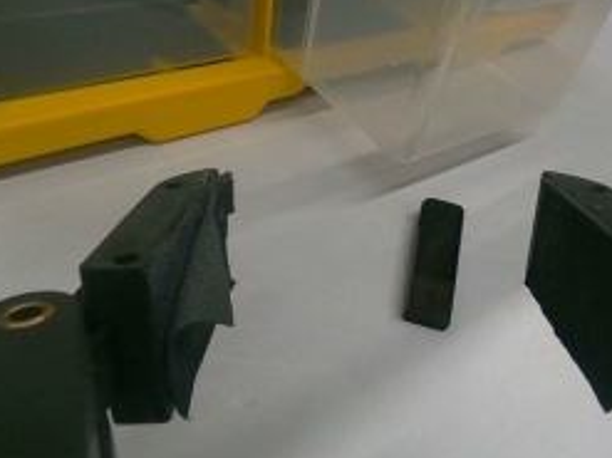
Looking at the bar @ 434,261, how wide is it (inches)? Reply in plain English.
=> The bar @ 434,261 is approximately 0.7 in in width.
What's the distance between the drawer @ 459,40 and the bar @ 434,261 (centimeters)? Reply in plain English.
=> The real-world distance between the drawer @ 459,40 and the bar @ 434,261 is approximately 7.7 cm.
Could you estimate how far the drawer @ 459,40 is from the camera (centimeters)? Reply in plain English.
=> The camera is separated from the drawer @ 459,40 by 17.8 cm.
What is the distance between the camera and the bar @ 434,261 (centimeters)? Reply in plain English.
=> From the lens, the bar @ 434,261 is about 20.0 cm away.
